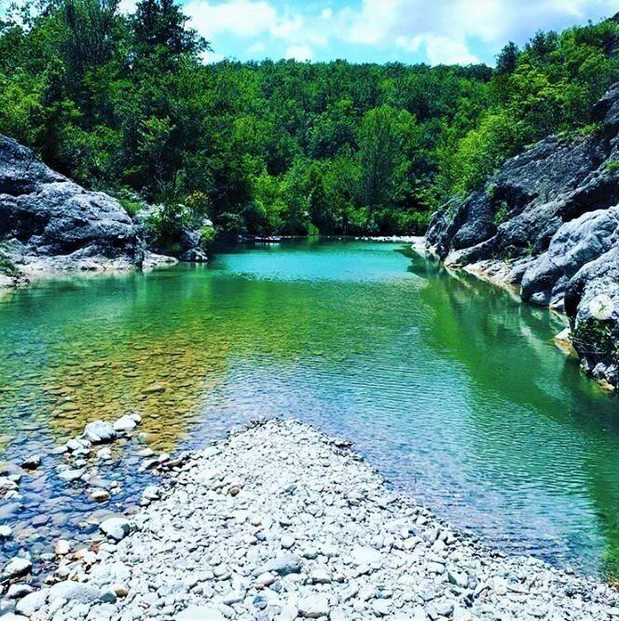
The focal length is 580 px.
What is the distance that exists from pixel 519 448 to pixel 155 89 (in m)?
64.2

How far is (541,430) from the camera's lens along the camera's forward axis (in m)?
15.3

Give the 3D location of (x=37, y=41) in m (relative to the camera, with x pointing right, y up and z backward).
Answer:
(-35.77, 35.40, -75.94)

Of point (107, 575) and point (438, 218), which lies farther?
point (438, 218)

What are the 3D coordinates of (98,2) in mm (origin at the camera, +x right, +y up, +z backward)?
(-29257, 42691, -79938)

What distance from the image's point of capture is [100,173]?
6081 cm

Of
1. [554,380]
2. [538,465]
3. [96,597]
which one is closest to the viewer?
[96,597]

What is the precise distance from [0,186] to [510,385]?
42457 millimetres

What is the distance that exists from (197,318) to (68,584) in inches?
825

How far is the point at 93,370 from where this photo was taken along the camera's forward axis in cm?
1914

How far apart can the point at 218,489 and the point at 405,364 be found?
11.4m

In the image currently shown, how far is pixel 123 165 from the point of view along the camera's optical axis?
67.6 m

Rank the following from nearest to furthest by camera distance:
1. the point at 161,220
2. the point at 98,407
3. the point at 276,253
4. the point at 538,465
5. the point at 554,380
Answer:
the point at 538,465 → the point at 98,407 → the point at 554,380 → the point at 161,220 → the point at 276,253

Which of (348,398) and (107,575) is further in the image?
(348,398)

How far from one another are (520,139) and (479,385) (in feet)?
149

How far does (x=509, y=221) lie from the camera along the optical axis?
4800 cm

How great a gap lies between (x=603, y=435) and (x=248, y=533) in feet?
33.8

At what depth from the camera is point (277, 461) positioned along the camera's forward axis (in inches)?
488

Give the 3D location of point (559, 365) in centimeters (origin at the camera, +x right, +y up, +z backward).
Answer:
(936, -204, -2158)

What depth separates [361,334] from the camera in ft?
84.5

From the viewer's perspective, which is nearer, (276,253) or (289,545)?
(289,545)

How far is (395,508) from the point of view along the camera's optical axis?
10.8m

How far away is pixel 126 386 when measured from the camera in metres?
17.6
